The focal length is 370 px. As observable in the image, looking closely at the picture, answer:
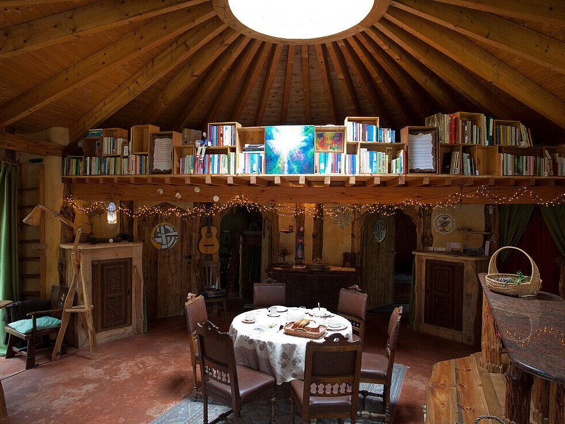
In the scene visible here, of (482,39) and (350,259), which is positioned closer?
(482,39)

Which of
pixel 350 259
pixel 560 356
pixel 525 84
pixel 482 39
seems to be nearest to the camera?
pixel 560 356

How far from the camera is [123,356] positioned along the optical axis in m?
5.27

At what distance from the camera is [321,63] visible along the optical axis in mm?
4711

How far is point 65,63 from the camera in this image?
4224 millimetres

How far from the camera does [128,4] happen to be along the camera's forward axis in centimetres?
327

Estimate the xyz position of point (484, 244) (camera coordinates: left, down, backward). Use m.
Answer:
(-3.38, 0.54, -6.21)

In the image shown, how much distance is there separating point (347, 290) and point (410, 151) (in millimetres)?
2029

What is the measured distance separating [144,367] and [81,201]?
9.12 ft

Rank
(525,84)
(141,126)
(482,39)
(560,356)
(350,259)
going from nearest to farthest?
(560,356) < (482,39) < (525,84) < (141,126) < (350,259)

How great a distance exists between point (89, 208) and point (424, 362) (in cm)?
560

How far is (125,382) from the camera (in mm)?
4467

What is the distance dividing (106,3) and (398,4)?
2.57 metres

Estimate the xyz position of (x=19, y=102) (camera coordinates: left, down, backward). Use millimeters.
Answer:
(3270, -1358, -4578)

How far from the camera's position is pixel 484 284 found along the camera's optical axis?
10.9 ft

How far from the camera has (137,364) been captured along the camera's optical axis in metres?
5.01

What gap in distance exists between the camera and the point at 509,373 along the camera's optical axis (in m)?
2.21

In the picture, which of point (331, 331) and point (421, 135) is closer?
point (331, 331)

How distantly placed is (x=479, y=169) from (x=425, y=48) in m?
1.82

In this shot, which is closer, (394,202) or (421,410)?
(421,410)

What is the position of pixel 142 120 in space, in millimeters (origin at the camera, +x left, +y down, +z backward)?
(2233, -1457, -5890)

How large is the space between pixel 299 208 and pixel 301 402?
4.70m

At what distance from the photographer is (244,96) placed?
18.3 ft
